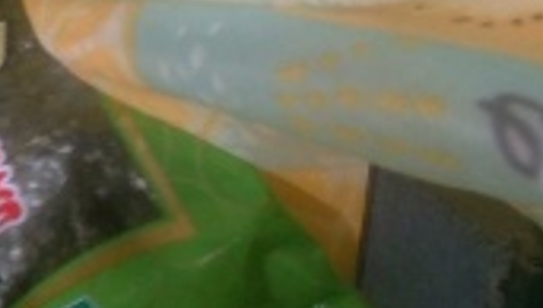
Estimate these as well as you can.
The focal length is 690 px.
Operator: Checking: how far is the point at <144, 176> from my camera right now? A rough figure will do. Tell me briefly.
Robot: 11 cm.
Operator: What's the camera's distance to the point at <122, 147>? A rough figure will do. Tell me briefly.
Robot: 11 cm.
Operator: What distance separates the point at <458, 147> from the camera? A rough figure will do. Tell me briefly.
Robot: 6 cm from the camera.
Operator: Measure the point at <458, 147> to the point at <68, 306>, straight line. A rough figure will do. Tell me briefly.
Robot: ~6 cm
